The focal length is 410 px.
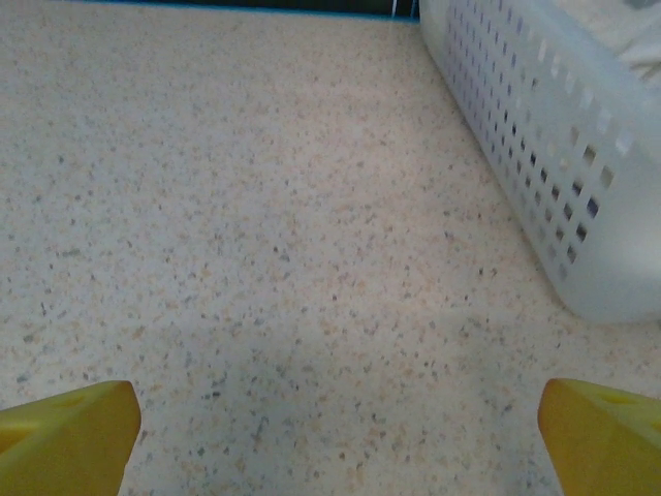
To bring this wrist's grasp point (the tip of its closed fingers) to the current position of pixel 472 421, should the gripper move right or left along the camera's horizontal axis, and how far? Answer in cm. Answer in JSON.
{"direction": "right", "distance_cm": 5.1}

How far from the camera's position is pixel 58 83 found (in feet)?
0.92

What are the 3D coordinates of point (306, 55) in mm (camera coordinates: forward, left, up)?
(320, 21, 157)

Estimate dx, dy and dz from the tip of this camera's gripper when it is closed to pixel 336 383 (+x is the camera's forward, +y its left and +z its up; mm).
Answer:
(64, 0, -17)

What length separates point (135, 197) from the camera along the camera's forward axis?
214 millimetres

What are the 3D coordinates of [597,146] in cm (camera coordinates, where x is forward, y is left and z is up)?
(14.3, -9.5, 3.8)

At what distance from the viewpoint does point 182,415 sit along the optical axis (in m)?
0.15

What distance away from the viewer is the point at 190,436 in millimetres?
143

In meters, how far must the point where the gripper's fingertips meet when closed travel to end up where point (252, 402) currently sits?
0.07

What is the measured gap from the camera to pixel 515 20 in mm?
182

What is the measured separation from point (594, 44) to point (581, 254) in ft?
0.26

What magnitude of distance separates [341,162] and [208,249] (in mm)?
94

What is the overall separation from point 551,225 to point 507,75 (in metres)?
0.08

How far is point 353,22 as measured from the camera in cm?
36.2

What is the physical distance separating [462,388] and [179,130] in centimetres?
21.7

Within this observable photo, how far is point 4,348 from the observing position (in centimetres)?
16.0

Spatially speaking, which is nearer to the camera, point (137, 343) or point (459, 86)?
point (137, 343)

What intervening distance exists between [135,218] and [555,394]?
7.72 inches

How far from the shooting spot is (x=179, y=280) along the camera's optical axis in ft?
0.60

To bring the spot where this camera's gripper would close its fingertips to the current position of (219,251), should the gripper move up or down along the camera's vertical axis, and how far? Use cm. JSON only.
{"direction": "up", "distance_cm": 3.5}

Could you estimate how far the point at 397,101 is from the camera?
0.927ft

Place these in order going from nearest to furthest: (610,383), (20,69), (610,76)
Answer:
(610,76) < (610,383) < (20,69)

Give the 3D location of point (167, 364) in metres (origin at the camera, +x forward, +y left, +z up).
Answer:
(0.159, 0.065, -0.044)

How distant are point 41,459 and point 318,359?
107 mm

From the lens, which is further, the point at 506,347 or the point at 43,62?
the point at 43,62

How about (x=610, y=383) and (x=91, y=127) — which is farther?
(x=91, y=127)

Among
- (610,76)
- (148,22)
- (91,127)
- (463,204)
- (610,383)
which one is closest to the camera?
(610,76)
